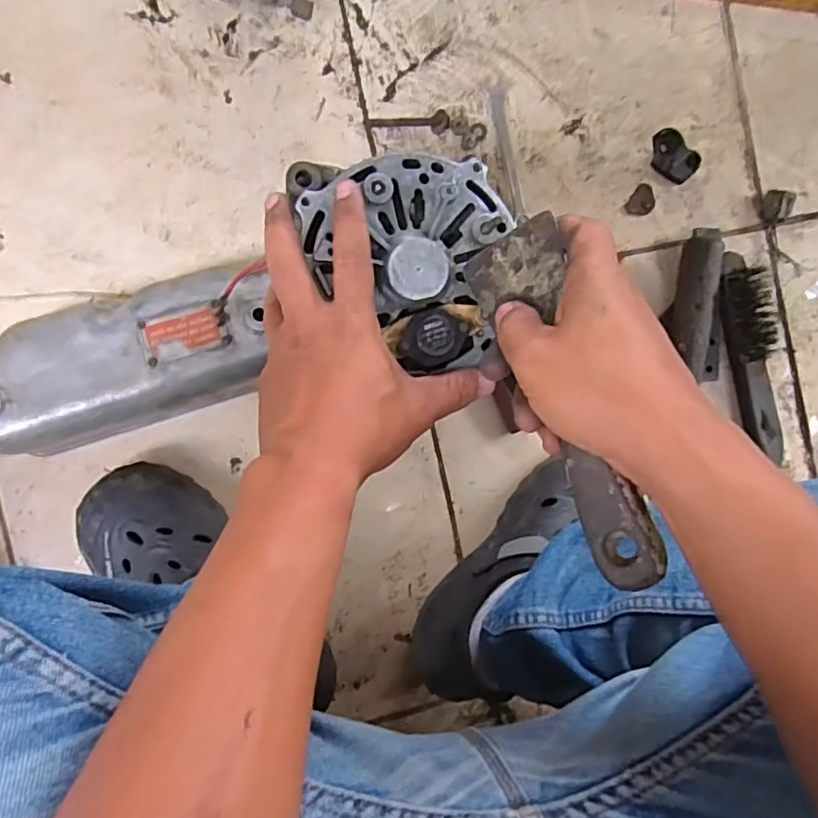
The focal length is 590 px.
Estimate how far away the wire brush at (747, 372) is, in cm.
61.6
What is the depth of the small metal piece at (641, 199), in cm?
61.4
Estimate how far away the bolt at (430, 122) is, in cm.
56.4
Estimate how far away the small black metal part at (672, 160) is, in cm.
61.0
